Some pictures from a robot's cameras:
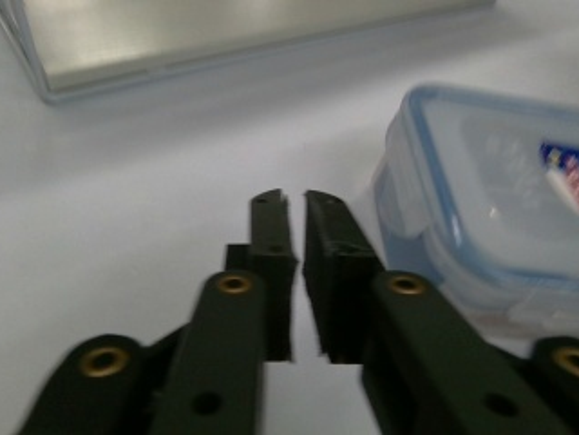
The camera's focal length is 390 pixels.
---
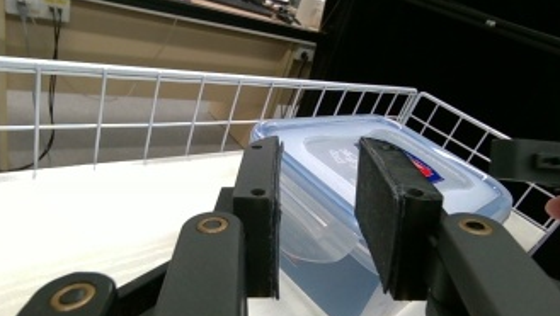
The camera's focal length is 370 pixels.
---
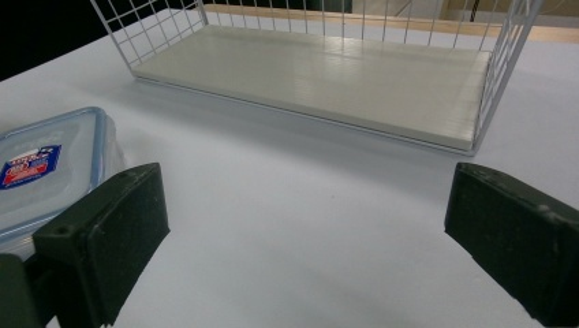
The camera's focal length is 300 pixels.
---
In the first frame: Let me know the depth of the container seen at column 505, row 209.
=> About 0.127m
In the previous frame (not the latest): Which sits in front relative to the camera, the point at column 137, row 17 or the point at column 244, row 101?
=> The point at column 137, row 17
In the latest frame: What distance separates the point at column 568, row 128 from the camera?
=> About 0.225m
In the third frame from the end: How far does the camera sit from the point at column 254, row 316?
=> About 0.066m
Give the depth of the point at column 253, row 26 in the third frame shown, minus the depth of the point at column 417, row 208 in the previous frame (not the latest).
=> 0.405m
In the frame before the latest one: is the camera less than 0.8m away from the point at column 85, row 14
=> No
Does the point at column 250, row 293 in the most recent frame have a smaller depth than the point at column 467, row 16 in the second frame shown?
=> Yes
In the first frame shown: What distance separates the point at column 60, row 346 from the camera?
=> About 0.117m
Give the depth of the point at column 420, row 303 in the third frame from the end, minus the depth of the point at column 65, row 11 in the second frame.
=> -1.141m
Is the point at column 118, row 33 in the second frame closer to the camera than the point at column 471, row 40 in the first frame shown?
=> No
